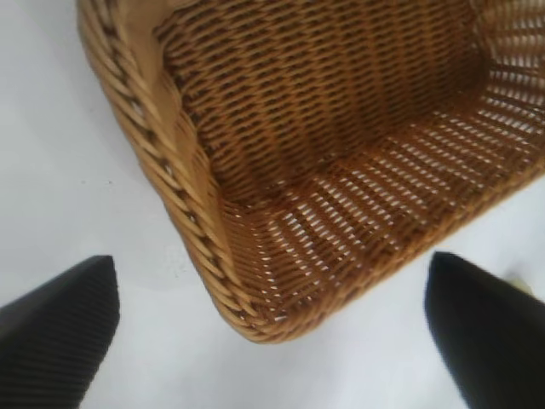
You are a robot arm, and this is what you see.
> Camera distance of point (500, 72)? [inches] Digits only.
12.8
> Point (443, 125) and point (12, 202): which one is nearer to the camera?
point (12, 202)
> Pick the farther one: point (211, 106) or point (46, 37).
point (211, 106)
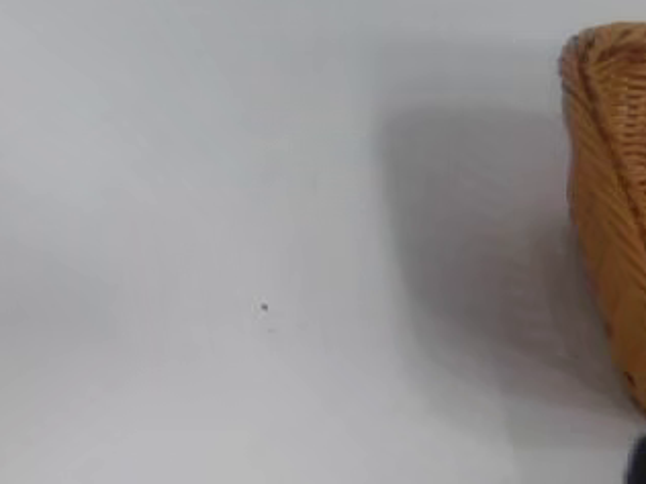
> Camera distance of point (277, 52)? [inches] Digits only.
22.9
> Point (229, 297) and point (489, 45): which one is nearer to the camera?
point (229, 297)
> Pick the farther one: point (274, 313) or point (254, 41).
point (254, 41)
